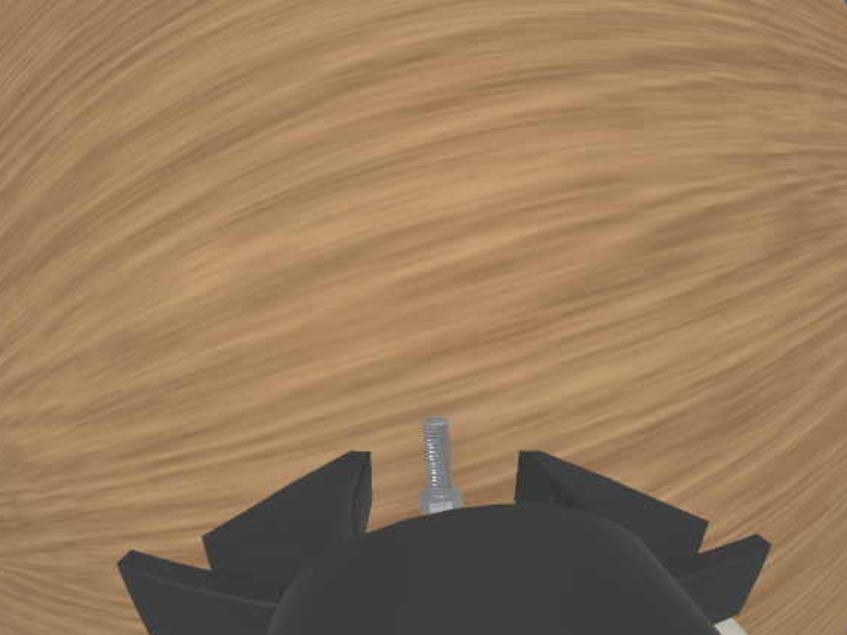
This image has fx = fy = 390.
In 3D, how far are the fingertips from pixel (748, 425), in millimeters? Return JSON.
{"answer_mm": 136}
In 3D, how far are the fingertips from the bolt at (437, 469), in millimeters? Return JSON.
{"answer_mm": 4}
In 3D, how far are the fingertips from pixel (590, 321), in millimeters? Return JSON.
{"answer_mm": 68}
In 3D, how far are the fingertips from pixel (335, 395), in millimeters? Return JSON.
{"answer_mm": 43}
